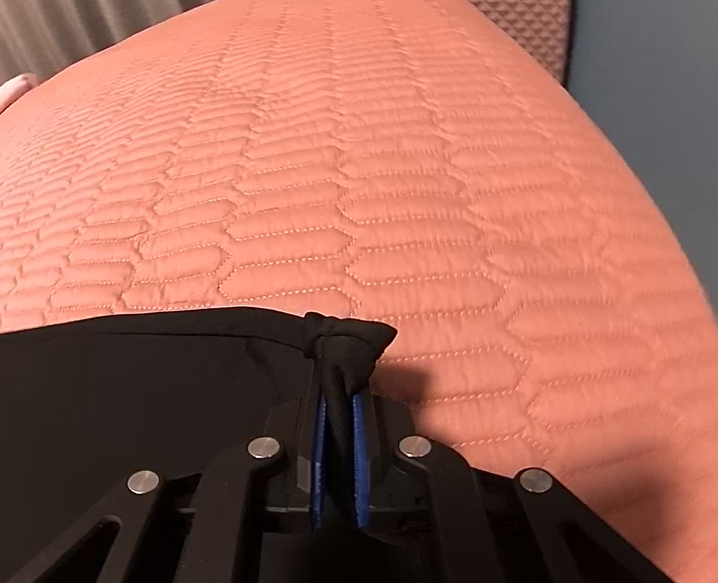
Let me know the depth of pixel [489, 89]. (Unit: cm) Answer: About 26.0cm.
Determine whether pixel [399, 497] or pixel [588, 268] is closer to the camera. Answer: Pixel [399, 497].
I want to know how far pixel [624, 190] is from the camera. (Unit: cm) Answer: About 19.5cm.
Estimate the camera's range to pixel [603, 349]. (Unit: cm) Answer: About 14.6cm.
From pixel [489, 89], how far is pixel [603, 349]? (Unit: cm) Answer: About 21.2cm.
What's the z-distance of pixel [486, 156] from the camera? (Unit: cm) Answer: About 21.7cm.
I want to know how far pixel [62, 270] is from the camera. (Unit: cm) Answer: About 22.0cm.
